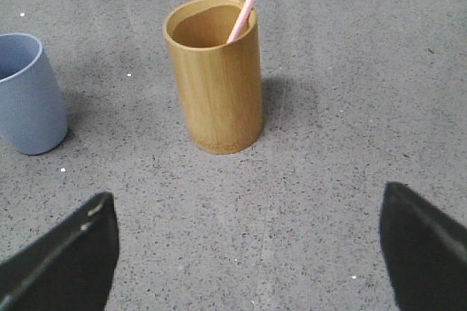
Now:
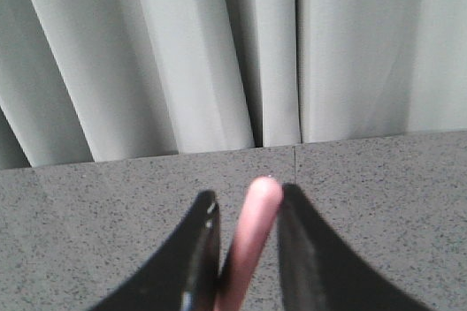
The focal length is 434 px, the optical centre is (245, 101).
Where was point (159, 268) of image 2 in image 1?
on the gripper
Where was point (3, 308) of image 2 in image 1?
[119, 35]
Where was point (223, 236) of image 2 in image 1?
[250, 15]
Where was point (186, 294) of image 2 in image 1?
on the gripper
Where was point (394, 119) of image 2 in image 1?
out of view
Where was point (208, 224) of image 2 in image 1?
on the gripper
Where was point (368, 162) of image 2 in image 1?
out of view
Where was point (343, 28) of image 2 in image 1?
out of view
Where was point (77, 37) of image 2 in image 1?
out of view
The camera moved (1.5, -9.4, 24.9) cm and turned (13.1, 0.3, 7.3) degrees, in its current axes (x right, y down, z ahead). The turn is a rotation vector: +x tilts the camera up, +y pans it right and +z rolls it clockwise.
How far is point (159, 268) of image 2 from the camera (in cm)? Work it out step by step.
In image 1: it moves with the camera, so can't triangulate
Depth: about 7.7 cm
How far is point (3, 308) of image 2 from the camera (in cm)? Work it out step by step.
In image 1: (119, 35)
Lens distortion: small
Without the rotation = (119, 35) rotated by (-13.1, -0.3, -7.3) degrees = (116, 151)
Disparity in y = 151 - 308 = -157 px
Pixels from centre = 151 - 101 = 50 px
Depth = (focal length * move down - pixels from centre * move ahead) / disparity = (434 * (-9.4) - 50 * 24.9) / (-157) = (-4079.6 - 1245) / (-157) = -5324.6 / (-157) = 33.9 cm
